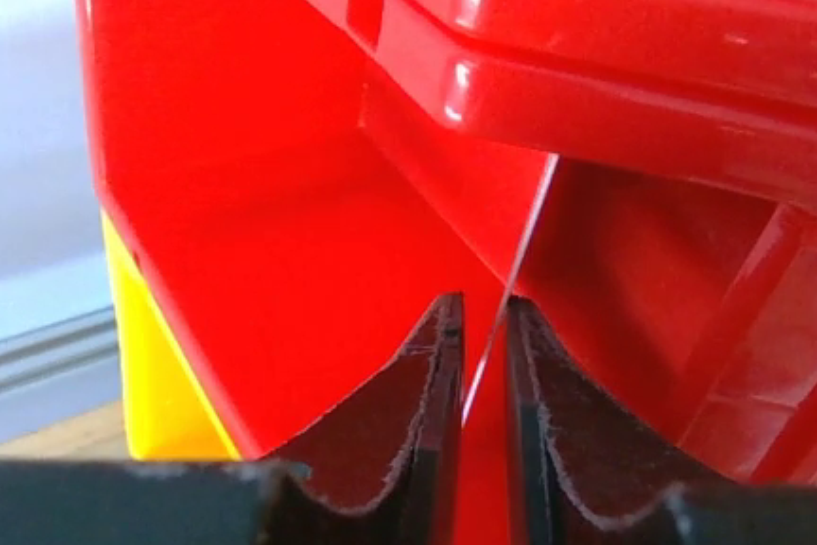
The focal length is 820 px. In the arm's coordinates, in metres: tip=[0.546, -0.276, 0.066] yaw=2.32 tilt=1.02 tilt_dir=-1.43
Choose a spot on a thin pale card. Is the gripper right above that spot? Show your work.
Thin pale card: pixel (534, 226)
Where the gripper would land: (622, 260)
Gap right in the image ≈ -0.025 m
Gap up in the image ≈ 0.000 m
Image right, in the arm's axes = (cos(yaw), sin(yaw)) = (cos(2.32), sin(2.32)) = (-0.681, 0.732)
Image up, in the arm's axes = (-sin(yaw), cos(yaw)) = (-0.732, -0.681)
Move = gap right · image right + gap up · image up = -0.025 · (-0.681, 0.732) + 0.000 · (-0.732, -0.681) = (0.017, -0.018) m
Target = tip + move = (0.546, -0.276) + (0.017, -0.018) = (0.563, -0.294) m
Distance to move = √(0.017² + (-0.018)²) = 0.025 m
Lined up (within 0.02 m)? 0.025 ≥ 0.02, so no
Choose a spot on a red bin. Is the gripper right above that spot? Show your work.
Red bin: pixel (734, 35)
Where the gripper would land: (622, 260)
Gap right in the image ≈ 0.061 m
Gap up in the image ≈ 0.060 m
Image right, in the arm's axes = (cos(yaw), sin(yaw)) = (cos(2.32), sin(2.32)) = (-0.681, 0.732)
Image up, in the arm's axes = (-sin(yaw), cos(yaw)) = (-0.732, -0.681)
Move = gap right · image right + gap up · image up = 0.061 · (-0.681, 0.732) + 0.060 · (-0.732, -0.681) = (-0.085, 0.004) m
Target = tip + move = (0.546, -0.276) + (-0.085, 0.004) = (0.461, -0.272) m
Distance to move = √((-0.085)² + 0.004²) = 0.085 m
Lined up (within 0.02 m)? 0.085 ≥ 0.02, so no
